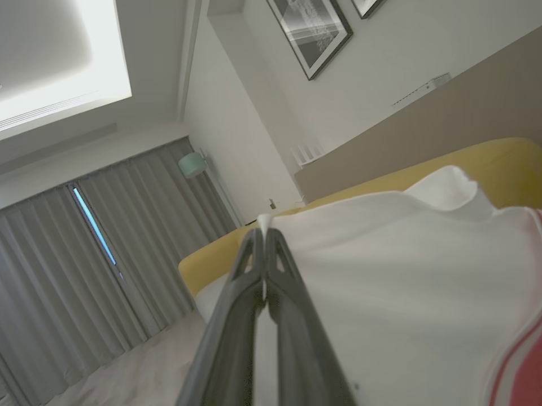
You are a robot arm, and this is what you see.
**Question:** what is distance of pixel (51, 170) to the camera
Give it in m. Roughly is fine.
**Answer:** 3.0 m

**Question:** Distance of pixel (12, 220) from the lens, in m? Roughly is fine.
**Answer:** 2.8 m

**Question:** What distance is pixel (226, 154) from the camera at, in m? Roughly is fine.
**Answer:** 2.8 m

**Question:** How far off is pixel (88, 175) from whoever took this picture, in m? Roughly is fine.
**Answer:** 3.2 m

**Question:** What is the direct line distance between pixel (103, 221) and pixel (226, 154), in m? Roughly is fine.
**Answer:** 1.7 m

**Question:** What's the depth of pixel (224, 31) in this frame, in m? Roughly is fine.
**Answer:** 2.0 m

